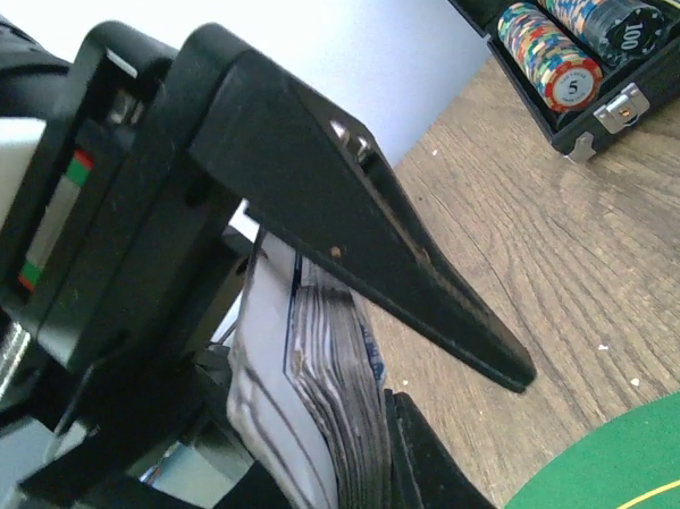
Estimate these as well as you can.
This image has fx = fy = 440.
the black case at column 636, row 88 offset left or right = right 17.5 centimeters
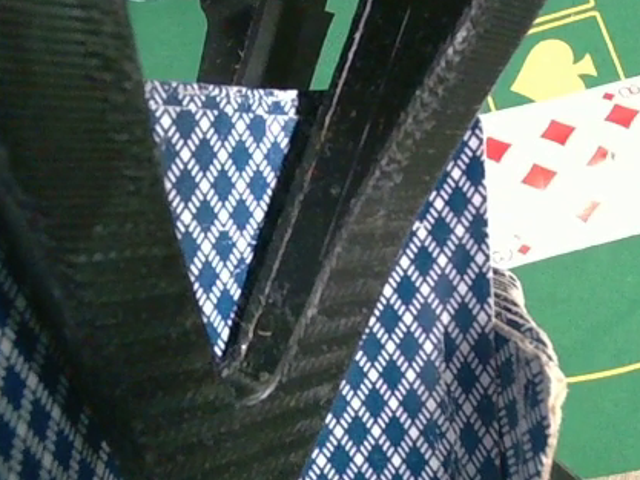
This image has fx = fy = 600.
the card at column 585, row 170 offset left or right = right 10.4 centimeters
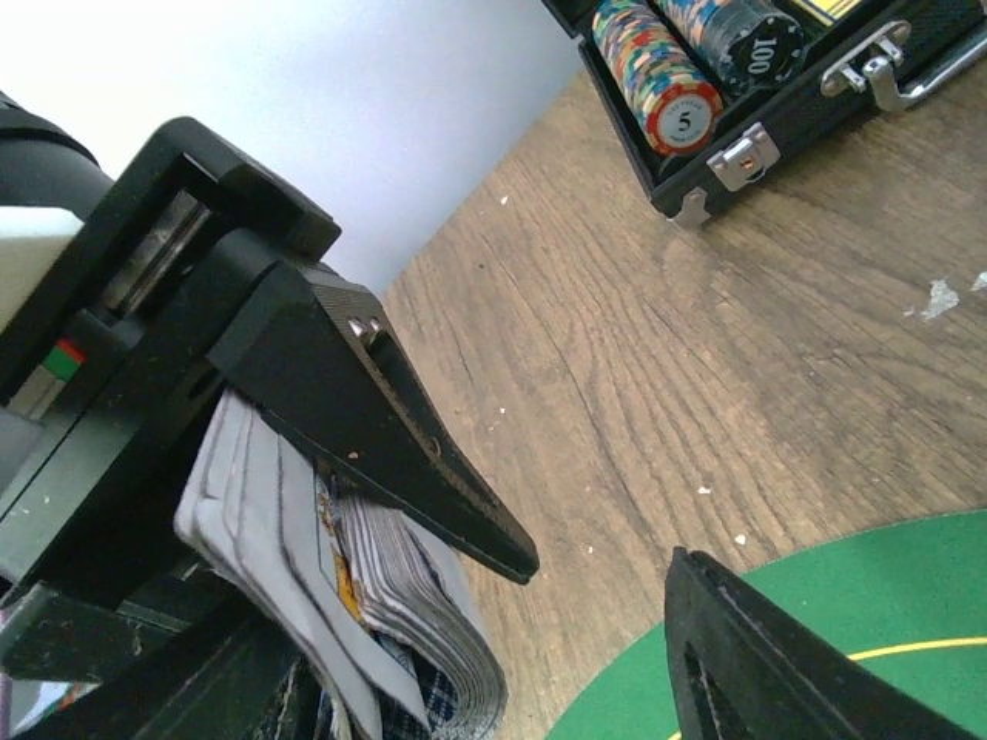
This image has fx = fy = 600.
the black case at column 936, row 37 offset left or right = right 17.8 centimeters
